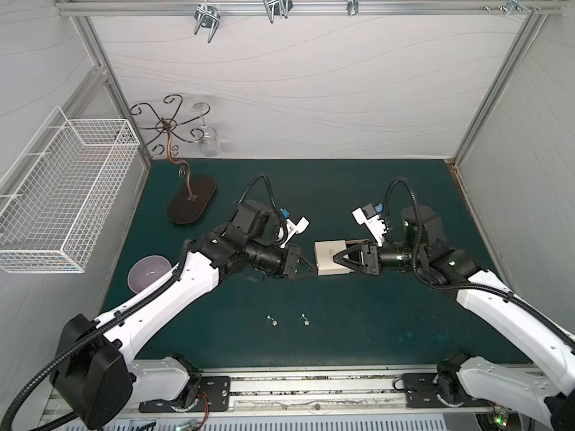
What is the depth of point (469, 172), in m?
1.250
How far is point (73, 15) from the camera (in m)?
0.830
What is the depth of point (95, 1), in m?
0.817
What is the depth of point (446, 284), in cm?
55.9
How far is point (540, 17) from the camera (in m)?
0.856
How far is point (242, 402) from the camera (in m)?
0.741
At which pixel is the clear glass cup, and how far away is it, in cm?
(209, 144), 101.7 cm
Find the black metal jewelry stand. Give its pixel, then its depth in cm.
(184, 210), 107.3 cm
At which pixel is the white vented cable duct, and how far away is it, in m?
(228, 428), 0.710 m
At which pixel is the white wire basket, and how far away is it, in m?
(46, 214), 0.692 m
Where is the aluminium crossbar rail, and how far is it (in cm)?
(63, 5), 78.3 cm
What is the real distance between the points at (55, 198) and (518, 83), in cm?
126.3
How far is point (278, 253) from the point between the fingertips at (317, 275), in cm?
11.1
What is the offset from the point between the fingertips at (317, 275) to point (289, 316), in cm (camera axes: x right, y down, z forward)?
-6.0, 14.8, 14.9
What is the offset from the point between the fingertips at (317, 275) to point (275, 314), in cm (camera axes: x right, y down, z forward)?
-9.8, 14.3, 15.0
